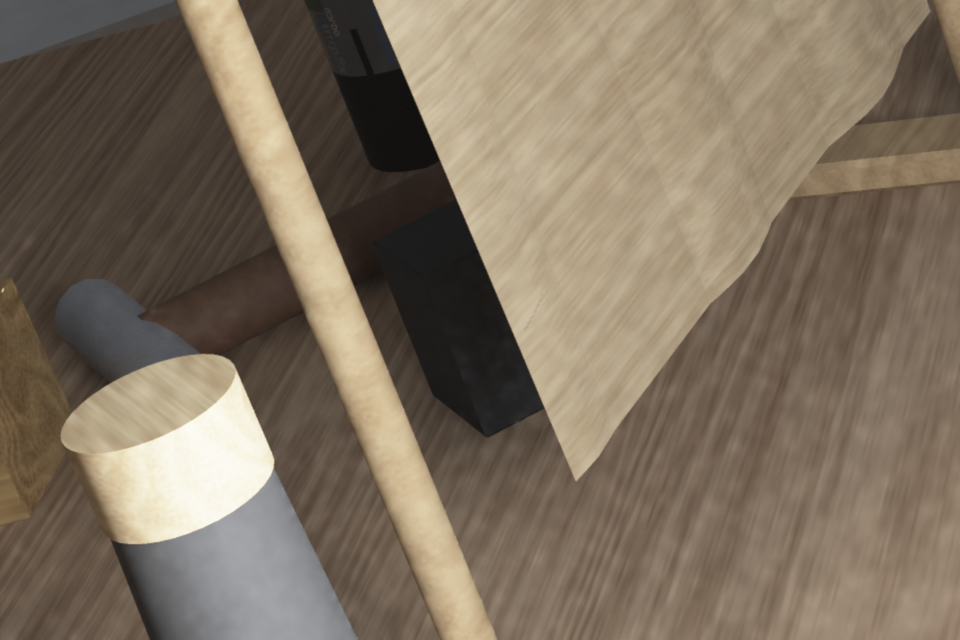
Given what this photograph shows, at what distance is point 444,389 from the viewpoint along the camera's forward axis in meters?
1.068

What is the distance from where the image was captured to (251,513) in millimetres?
550

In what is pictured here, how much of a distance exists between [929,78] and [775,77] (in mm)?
240

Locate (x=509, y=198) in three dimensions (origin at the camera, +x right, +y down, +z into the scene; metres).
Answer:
(0.007, -0.029, 0.829)

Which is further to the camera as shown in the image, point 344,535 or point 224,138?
point 224,138

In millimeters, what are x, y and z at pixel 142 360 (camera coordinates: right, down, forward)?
(-110, 13, 1130)

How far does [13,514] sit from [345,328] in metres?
0.349

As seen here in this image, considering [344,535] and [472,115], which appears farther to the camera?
[344,535]

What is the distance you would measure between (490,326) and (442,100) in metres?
0.234

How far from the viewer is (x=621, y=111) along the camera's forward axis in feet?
2.881

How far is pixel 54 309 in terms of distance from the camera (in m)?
1.271

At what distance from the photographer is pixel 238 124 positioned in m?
0.769

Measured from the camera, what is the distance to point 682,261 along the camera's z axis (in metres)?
0.895

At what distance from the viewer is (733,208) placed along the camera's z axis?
2.999ft

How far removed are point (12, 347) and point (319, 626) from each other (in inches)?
23.00

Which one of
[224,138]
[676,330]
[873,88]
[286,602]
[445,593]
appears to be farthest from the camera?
[224,138]

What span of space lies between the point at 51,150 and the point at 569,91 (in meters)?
0.612

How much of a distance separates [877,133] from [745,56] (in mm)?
193

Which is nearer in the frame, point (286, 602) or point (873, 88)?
point (286, 602)

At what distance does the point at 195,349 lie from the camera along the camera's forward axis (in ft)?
3.737

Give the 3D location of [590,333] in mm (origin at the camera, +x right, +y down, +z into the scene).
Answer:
(27, 3, 854)

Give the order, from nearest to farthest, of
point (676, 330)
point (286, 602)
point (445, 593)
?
point (286, 602)
point (445, 593)
point (676, 330)

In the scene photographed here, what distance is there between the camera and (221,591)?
55.0 centimetres
